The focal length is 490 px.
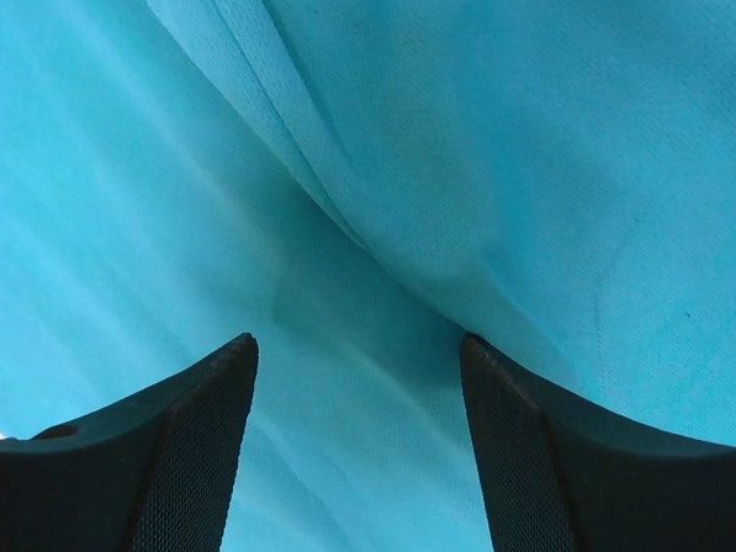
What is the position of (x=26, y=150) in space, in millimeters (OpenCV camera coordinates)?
(-112, -41, 156)

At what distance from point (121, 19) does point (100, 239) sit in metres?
0.071

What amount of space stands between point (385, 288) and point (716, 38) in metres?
0.097

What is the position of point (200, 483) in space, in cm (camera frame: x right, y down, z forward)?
(-3.4, 4.3, 9.8)

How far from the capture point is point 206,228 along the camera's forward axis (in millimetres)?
152

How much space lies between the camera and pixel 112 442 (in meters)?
0.067

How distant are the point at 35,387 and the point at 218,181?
0.145 meters

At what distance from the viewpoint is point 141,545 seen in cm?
7.2

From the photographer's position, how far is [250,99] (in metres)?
0.132

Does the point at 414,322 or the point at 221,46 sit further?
the point at 414,322

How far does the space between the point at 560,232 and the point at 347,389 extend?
0.086 metres

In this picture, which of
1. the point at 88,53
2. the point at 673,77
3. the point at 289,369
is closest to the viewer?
the point at 673,77

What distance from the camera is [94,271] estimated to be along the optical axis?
17.2 centimetres

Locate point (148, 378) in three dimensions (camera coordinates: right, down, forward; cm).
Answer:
(-8.6, 4.1, 18.8)

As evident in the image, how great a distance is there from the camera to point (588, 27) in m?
0.107

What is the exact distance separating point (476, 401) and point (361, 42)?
0.096 m

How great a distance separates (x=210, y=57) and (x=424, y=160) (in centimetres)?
6.4

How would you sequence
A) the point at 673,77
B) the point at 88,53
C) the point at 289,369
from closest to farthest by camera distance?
the point at 673,77 → the point at 88,53 → the point at 289,369

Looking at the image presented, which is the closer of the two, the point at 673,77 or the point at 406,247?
the point at 673,77

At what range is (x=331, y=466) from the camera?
18.3cm

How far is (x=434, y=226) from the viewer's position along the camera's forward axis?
134 millimetres

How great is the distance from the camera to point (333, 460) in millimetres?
181

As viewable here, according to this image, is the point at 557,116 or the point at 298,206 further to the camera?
the point at 298,206
